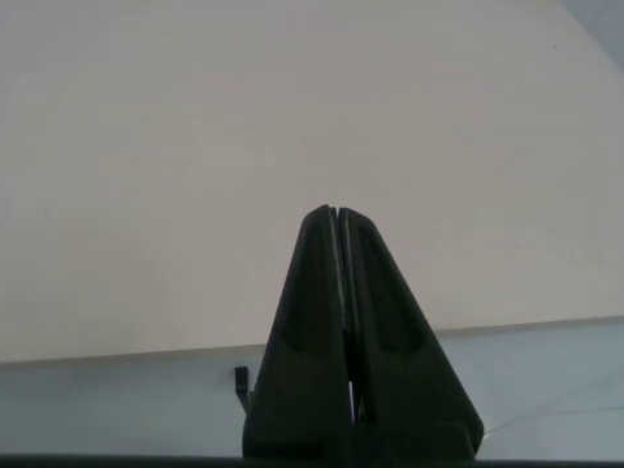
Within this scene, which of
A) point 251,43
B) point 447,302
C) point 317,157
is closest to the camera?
point 447,302

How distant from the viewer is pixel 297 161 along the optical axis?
40.1 cm

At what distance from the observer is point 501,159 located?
0.407 m

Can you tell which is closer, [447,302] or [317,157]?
[447,302]

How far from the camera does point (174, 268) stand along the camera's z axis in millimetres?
332

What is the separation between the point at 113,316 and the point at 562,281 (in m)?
0.341

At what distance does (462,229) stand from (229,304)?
0.656ft

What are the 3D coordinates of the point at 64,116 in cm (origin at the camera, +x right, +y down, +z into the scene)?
(-25.1, -11.9, 42.4)

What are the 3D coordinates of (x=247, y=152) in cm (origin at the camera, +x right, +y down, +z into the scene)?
(-6.2, -7.7, 40.5)

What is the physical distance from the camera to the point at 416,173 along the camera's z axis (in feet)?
1.295

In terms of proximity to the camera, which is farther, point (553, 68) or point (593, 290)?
point (553, 68)

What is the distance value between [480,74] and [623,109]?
0.148 m

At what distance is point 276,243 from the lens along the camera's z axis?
1.138 ft

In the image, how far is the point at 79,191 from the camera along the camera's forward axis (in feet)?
1.217

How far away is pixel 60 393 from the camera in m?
0.337

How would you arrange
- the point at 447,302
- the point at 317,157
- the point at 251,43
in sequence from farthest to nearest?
the point at 251,43 → the point at 317,157 → the point at 447,302

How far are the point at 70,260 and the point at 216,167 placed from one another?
14.5cm

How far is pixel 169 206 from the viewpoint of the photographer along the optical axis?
36.6cm

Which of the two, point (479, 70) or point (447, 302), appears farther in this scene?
point (479, 70)

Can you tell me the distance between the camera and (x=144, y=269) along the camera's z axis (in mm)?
331

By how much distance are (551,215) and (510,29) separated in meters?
0.303

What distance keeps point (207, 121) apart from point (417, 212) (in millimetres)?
227

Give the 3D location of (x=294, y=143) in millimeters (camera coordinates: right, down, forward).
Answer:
(-17, -88, 414)
